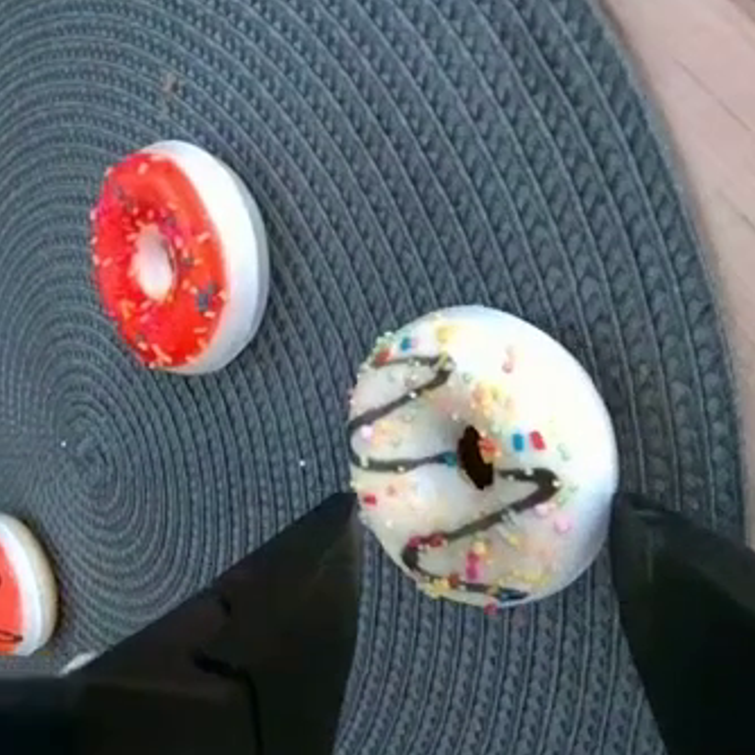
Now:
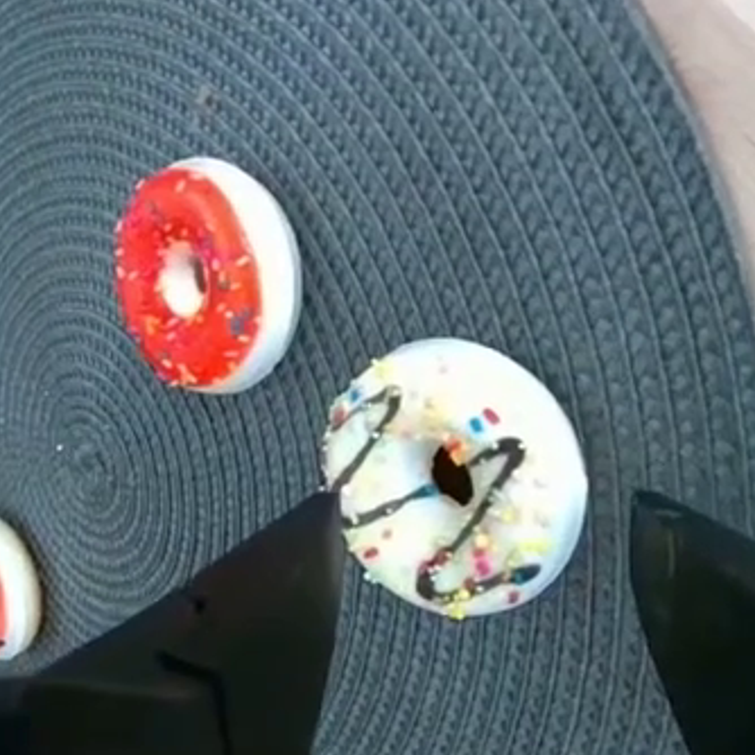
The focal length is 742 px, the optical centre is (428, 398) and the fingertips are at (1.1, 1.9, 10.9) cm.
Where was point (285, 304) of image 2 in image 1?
[252, 279]
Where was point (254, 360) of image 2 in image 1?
[223, 336]
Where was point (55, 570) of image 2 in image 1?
[68, 566]
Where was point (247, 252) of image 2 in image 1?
[208, 227]
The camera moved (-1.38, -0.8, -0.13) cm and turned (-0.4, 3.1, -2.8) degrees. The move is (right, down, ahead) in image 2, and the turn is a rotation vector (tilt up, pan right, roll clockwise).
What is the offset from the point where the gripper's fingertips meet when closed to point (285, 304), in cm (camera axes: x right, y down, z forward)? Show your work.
Match in image 1: (252, 279)
Lens distortion: small
Without the rotation = (252, 279) rotated by (0.4, -3.1, 2.8) degrees = (215, 262)
Shift in x = 215 - 285 = -70 px
Pixels from centre = 215 - 428 = -213 px
Depth = (focal length × move right - pixels from centre × move ahead) / shift = (742 × (-1.38) - (-213) × (-0.13)) / (-70) = (-1023.96 - 27.69) / (-70) = -1051.65 / (-70) = 15.0 cm
Right of the camera = (x - centre x) × depth / focal length = (285 - 428) × 15.0 / 742 = -2.9 cm
Down from the camera = (y - centre y) × depth / focal length = (304 - 398) × 15.0 / 742 = -1.9 cm
Offset = (right, down, depth) - fingertips = (-2.9, -1.9, 15.0) - (1.1, 1.9, 10.9) = (-4.0, -3.8, 4.1) cm
If I closed now, would that point be between the fingertips? no
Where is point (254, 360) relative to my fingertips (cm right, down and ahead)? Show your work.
Match in image 1: (223, 336)
Lens distortion: small
Without the rotation = (223, 336) rotated by (0.4, -3.1, 2.8) degrees = (182, 319)
Shift in x = 182 - 254 = -72 px
Pixels from centre = 182 - 428 = -246 px
Depth = (focal length × move right - pixels from centre × move ahead) / shift = (742 × (-1.38) - (-246) × (-0.13)) / (-72) = (-1023.96 - 31.98) / (-72) = -1055.94 / (-72) = 14.7 cm
Right of the camera = (x - centre x) × depth / focal length = (254 - 428) × 14.7 / 742 = -3.4 cm
Down from the camera = (y - centre y) × depth / focal length = (360 - 398) × 14.7 / 742 = -0.8 cm
Offset = (right, down, depth) - fingertips = (-3.4, -0.8, 14.7) - (1.1, 1.9, 10.9) = (-4.5, -2.7, 3.8) cm
If I closed now, would that point be between the fingertips? no
